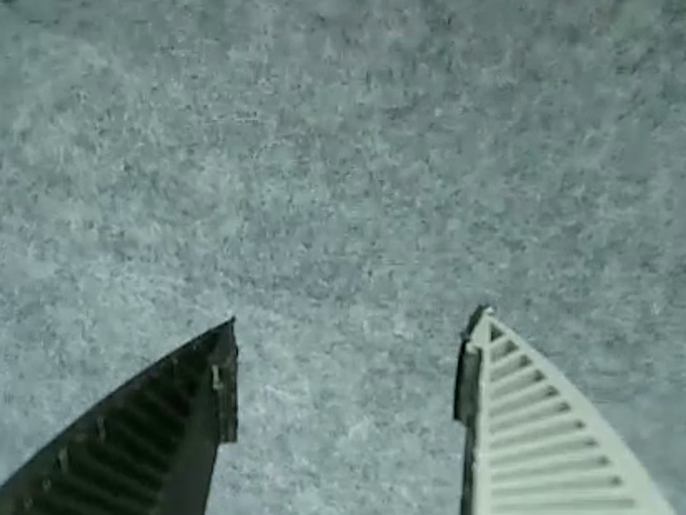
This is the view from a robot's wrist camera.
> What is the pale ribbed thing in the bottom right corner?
A gripper finger
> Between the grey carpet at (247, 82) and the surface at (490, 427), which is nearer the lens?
The surface at (490, 427)
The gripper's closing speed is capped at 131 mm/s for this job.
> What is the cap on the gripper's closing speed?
131 mm/s
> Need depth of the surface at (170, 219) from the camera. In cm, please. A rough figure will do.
Roughly 20 cm
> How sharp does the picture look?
It looks somewhat soft and grainy, with little fine detail.
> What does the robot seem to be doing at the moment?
It seems to be holding its open, empty gripper over a bare grey surface.
